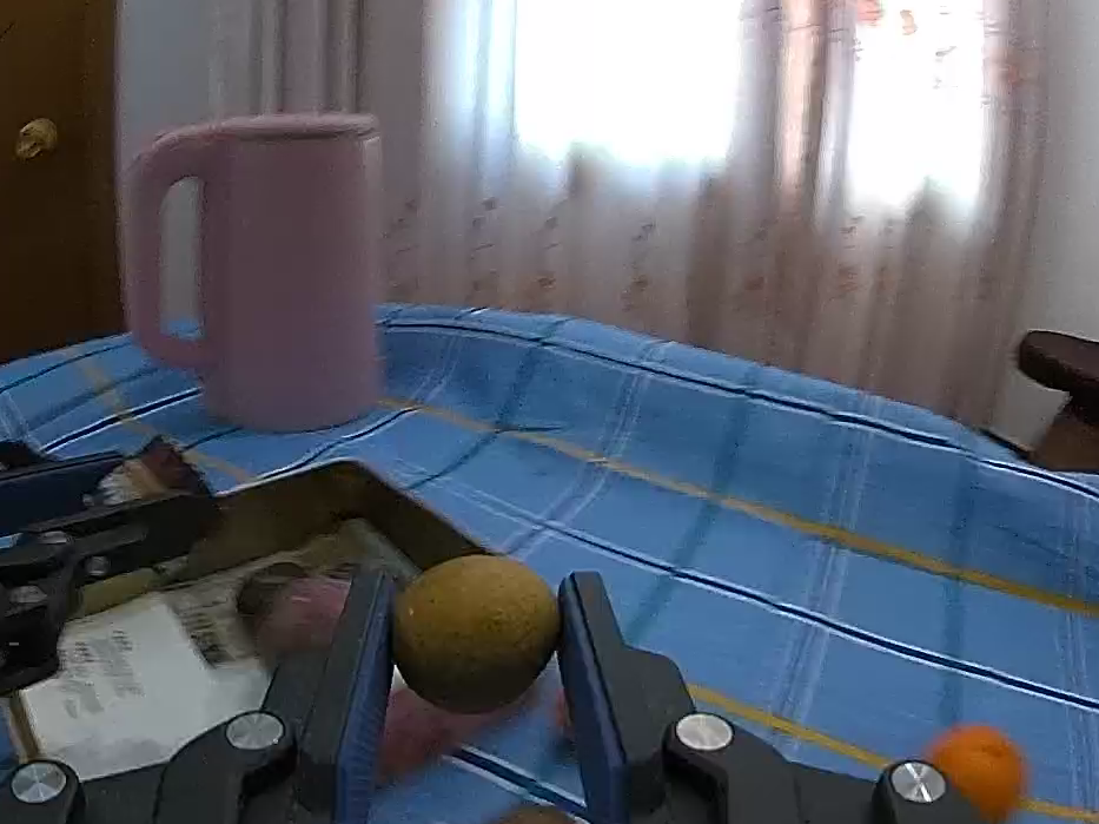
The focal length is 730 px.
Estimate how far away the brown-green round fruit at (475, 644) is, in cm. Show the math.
Real span ≈ 2.5 cm
Edge pixels: (475, 555), (475, 712)
Span in pixels = 712 − 555 = 157 px
Distance = focal length × real span / span in pixels = 730 × 2.5 / 157 = 11.6 cm
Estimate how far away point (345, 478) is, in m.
0.364
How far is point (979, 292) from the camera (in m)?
1.823
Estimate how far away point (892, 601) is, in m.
0.324
